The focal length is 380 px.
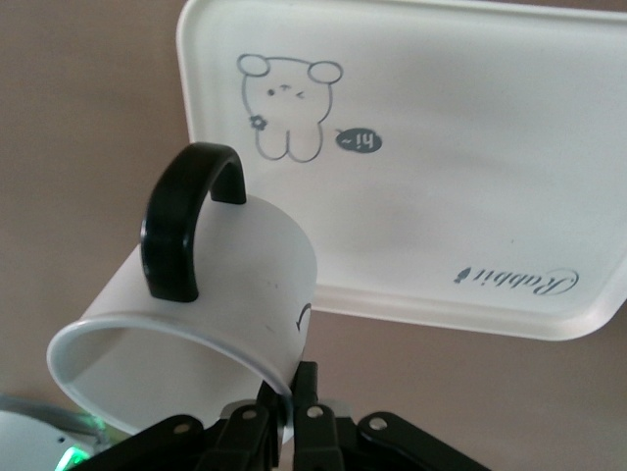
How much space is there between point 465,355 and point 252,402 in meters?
0.26

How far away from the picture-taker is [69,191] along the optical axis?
0.28 metres

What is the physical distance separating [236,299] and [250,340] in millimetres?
15

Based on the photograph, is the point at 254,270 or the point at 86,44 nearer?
the point at 254,270

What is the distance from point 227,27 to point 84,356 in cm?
17.6

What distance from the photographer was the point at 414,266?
11.12 inches

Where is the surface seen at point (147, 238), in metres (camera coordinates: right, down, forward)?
(-0.049, 0.000, 0.110)

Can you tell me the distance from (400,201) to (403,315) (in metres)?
0.10

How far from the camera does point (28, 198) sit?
0.29 m

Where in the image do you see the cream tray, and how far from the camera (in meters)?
[470, 177], 0.236 meters

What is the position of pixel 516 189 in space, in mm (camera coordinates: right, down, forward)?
(126, -31, 237)

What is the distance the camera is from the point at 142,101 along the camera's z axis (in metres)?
0.24

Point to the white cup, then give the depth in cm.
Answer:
(230, 294), 12.9 cm

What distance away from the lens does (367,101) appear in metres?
0.22

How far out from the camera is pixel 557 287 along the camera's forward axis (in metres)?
0.28

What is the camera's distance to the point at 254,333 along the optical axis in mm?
126

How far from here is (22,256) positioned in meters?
0.33

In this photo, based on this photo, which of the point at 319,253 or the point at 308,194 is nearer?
the point at 308,194

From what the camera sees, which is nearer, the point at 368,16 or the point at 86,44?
the point at 368,16
